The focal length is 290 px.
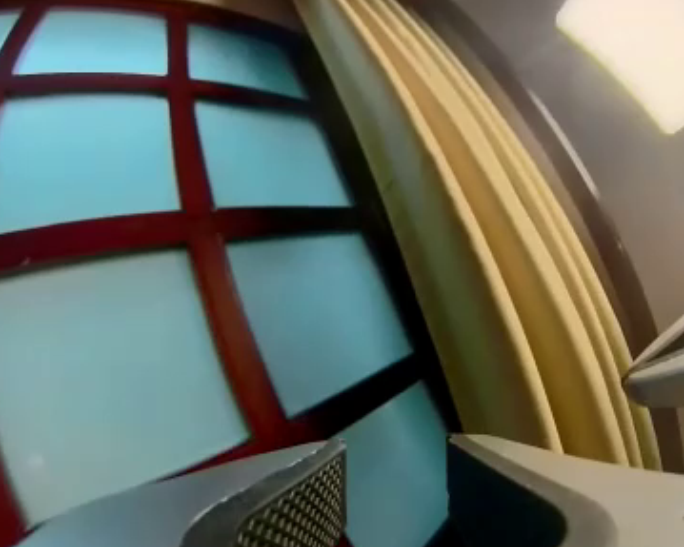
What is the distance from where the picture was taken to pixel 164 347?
0.26 meters

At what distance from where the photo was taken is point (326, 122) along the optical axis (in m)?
0.55

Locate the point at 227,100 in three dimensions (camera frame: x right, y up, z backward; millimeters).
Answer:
(-193, 282, -434)

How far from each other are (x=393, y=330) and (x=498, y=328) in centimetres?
19.3

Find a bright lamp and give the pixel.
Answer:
(658, 33)

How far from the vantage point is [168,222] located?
0.31 m

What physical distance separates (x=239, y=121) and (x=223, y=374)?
0.38 meters

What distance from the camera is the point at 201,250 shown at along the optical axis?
31.9cm

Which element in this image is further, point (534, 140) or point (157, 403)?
point (534, 140)

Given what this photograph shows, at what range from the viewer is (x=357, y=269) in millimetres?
433

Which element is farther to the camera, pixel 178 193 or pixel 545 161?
pixel 545 161

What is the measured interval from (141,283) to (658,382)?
0.44 m

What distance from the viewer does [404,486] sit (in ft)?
1.03

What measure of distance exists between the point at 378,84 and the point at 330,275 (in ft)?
0.93

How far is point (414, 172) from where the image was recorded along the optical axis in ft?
1.10

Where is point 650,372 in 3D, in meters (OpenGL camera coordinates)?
(0.201, -0.064, -0.116)

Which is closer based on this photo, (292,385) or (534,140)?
(292,385)

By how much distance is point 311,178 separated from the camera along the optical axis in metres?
0.46
